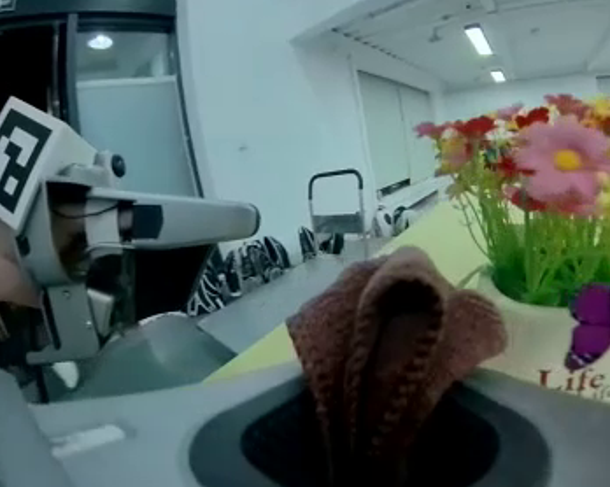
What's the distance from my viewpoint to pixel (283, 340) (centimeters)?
27.8 cm
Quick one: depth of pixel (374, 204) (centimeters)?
381.0 cm
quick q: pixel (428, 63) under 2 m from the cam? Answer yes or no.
No
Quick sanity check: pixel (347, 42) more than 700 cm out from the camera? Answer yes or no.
No
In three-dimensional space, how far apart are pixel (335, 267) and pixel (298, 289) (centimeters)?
37.6 cm
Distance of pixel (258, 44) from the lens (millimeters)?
2318 mm
